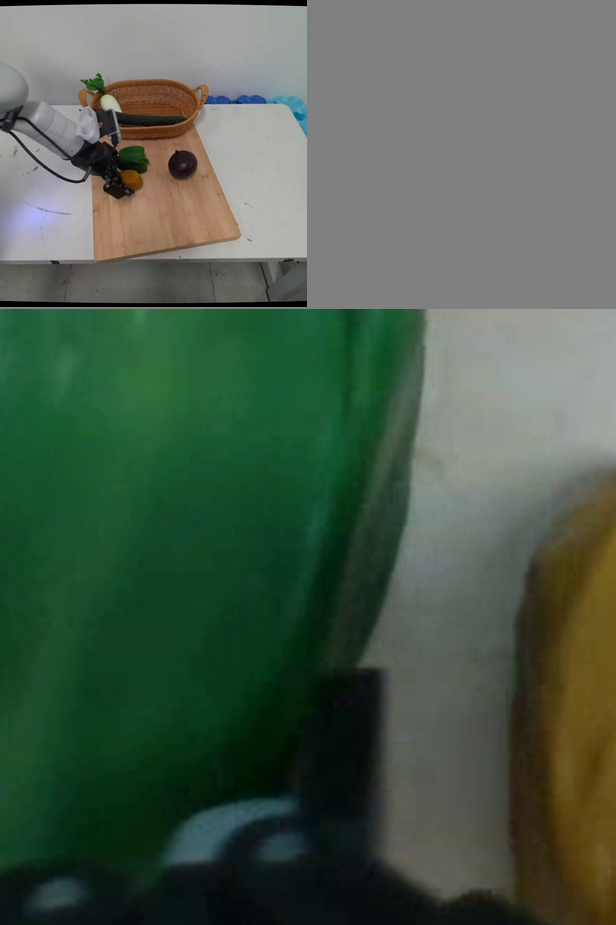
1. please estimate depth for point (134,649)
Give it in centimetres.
Estimated at 17.0 centimetres.
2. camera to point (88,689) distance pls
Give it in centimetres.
16.9 centimetres from the camera.
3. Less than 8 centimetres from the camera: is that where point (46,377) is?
Nope.
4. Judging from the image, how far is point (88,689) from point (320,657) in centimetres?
They're about 2.4 centimetres apart.
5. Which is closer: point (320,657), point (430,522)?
Going with point (320,657).
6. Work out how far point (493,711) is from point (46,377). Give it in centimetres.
They're about 8.2 centimetres apart.
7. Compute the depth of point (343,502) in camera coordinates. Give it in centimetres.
Maybe 17.4 centimetres.
